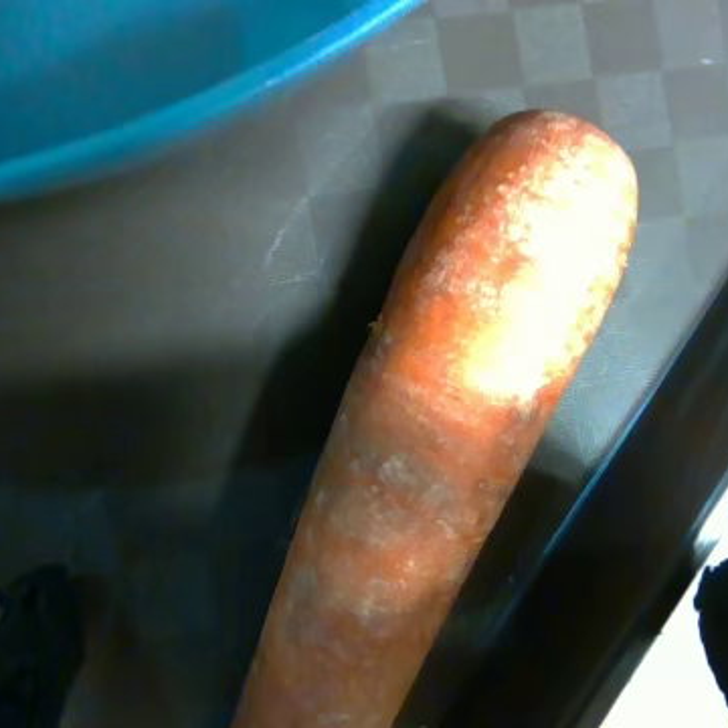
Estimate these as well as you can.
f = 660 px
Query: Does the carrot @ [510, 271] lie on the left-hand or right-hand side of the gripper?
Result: Right
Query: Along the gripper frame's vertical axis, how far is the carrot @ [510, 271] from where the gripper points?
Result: Up: 4.8 cm
